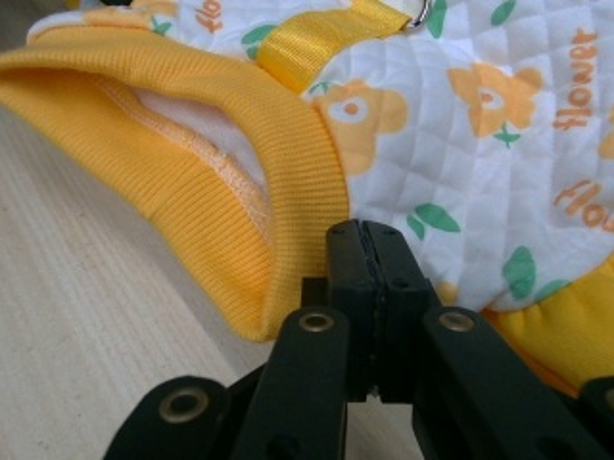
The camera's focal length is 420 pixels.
Camera-to-point 563,313 range? In metres, please. Tell me briefly. -> The distance between the lens and point 563,313 is 0.090m.
What distance is the ribbed collar seen at 206,181 from the camera at? In metres, please. Answer in a sentence. -> Along the camera's viewing axis, the ribbed collar seen at 206,181 is 0.096m out.
The quilted panel seen at 532,144 — depth? In metres, please. Tell me briefly. -> The quilted panel seen at 532,144 sits 0.096m from the camera.
Between point 27,252 and point 240,60, how far is it? In metres, please. Answer in a sentence. -> The segment joining point 240,60 and point 27,252 has a length of 0.095m.
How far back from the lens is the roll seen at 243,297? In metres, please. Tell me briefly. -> I can't spot any roll.
